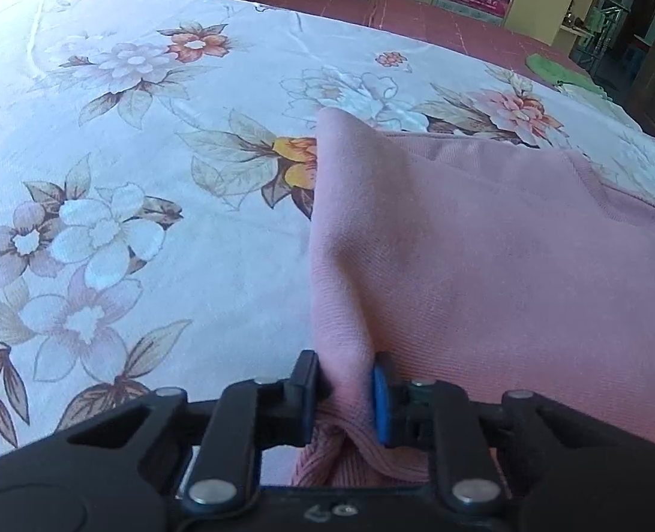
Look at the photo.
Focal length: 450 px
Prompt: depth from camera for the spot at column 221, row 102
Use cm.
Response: About 27.0 centimetres.

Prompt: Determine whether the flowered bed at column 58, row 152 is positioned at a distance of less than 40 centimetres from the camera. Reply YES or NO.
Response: YES

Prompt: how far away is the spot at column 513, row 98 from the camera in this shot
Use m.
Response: That's 0.376 metres.

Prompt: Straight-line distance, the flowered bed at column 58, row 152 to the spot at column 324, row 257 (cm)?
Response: approx 16.5 centimetres

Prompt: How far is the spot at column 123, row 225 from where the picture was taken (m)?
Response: Looks like 0.188 metres.

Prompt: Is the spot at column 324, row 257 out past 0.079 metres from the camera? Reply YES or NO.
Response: YES

